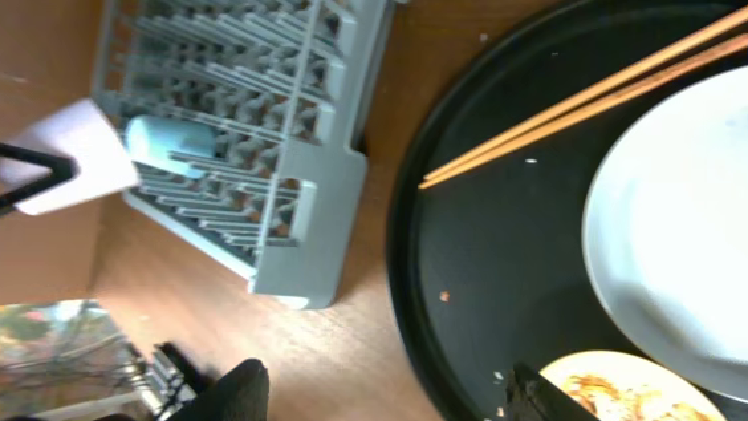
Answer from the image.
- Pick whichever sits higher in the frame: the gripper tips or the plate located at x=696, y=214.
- the plate located at x=696, y=214
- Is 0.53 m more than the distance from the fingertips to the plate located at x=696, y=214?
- yep
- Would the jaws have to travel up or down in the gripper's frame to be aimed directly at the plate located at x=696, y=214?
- down
